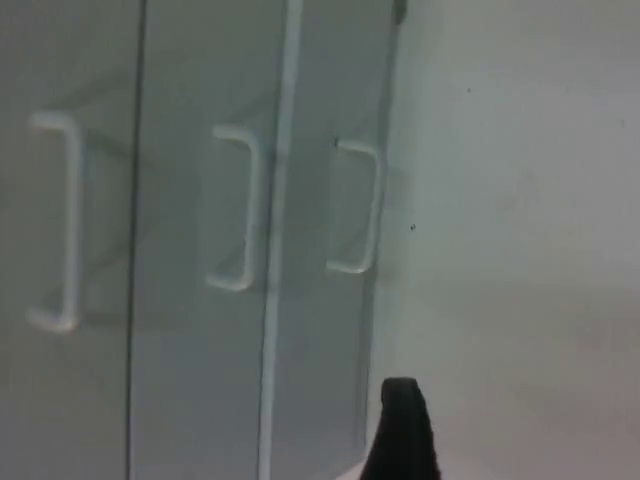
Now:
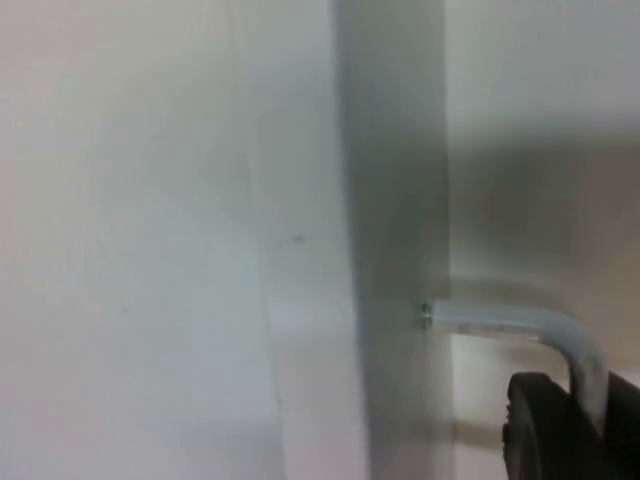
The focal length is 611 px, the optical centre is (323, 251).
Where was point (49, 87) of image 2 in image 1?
[495, 47]
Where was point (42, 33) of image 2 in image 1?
[502, 18]
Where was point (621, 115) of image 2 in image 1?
out of view
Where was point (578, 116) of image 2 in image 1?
out of view
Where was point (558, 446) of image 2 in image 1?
on the gripper
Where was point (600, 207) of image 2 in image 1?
out of view
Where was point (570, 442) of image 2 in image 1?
on the gripper
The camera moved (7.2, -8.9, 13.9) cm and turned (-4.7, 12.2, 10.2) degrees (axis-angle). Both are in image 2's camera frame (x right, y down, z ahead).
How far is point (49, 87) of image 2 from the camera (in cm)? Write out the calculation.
In image 1: (495, 47)
Lens distortion: small
Corrected for the turn = (495, 47) rotated by (4.7, -12.2, -10.2) degrees = (322, -19)
Disparity in x = 322 - 49 = 273 px
Pixels from centre = 322 - 323 = -1 px
Depth = (focal length * move right - pixels from centre * move ahead) / disparity = (611 * 7.2 - (-1) * 13.9) / 273 = (4399.2 - (-13.9)) / 273 = 4413.1 / 273 = 16.2 cm
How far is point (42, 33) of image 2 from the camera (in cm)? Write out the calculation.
In image 1: (502, 18)
Lens distortion: small
Corrected for the turn = (502, 18) rotated by (4.7, -12.2, -10.2) degrees = (324, -50)
Disparity in x = 324 - 42 = 282 px
Pixels from centre = 324 - 323 = 1 px
Depth = (focal length * move right - pixels from centre * move ahead) / disparity = (611 * 7.2 - 1 * 13.9) / 282 = (4399.2 - 13.9) / 282 = 4385.3 / 282 = 15.6 cm
